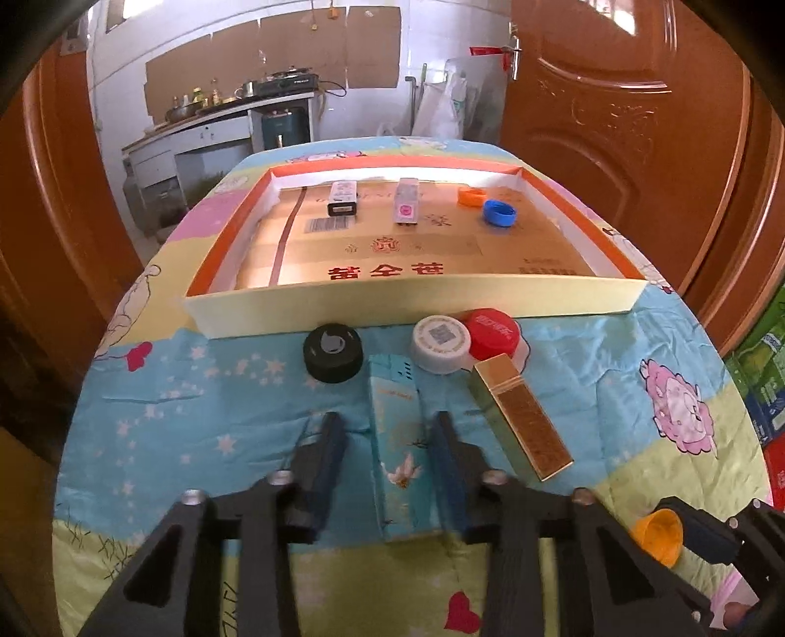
Compared with the black cap at <333, 353>, does the orange cap at <470, 195> need the focus ring turned more toward minimum focus? Answer in JSON. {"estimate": "no"}
Starting a slow downward pan at the top of the picture, which would a viewer see before the other: the blue cap at <500, 212> or the black cap at <333, 353>? Answer in JSON. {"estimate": "the blue cap"}
If a vertical line swept across the image from right to left, which would it hit last: the red cap at <493, 336> or the black cap at <333, 353>? Answer in JSON. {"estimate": "the black cap"}
To separate the blue cap at <500, 212> from the black cap at <333, 353> by inserting the gripper between them, on which side of the black cap at <333, 353> does it enter in the image, left or right? Answer in JSON. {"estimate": "right"}
